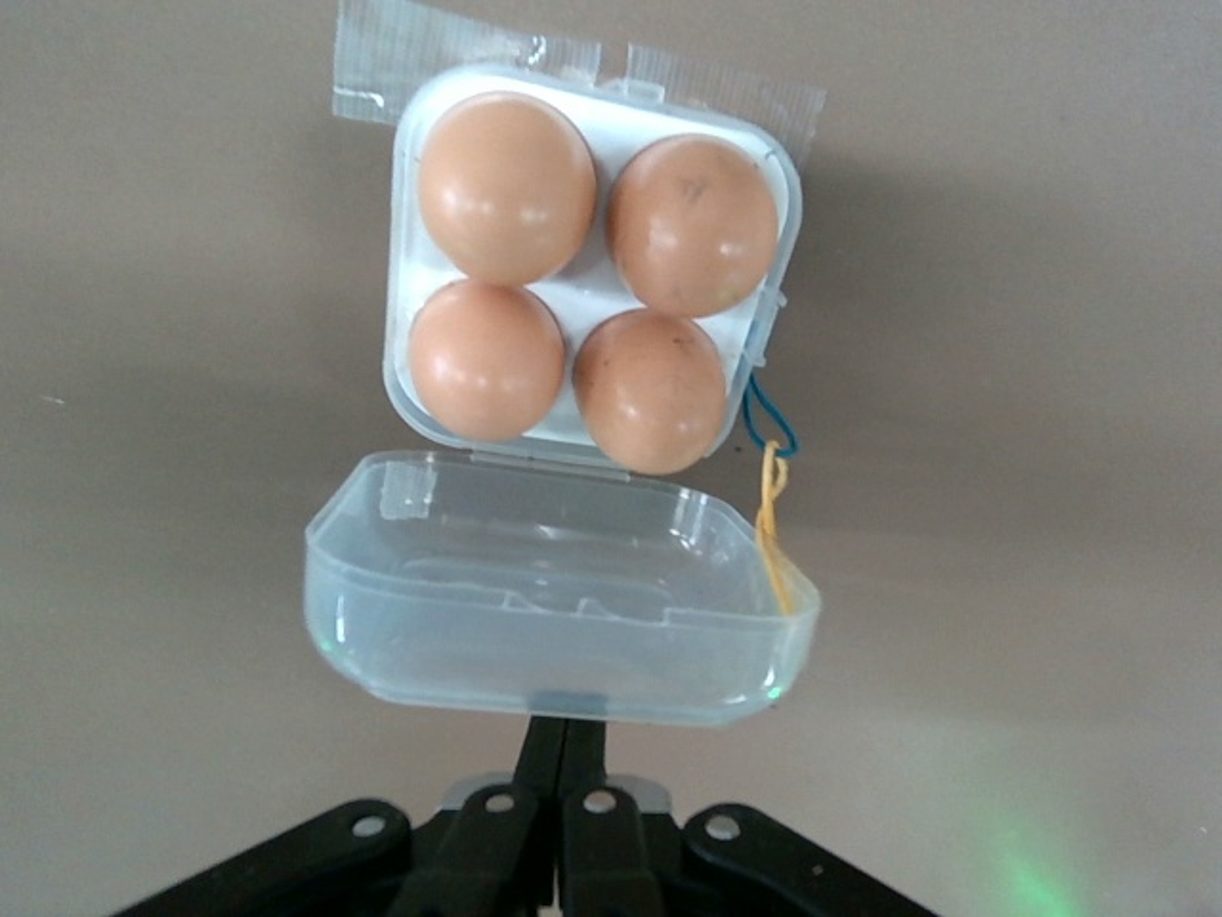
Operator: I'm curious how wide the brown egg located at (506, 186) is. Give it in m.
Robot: Roughly 0.040 m.
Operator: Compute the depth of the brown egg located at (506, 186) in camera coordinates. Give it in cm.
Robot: Around 15.8 cm.
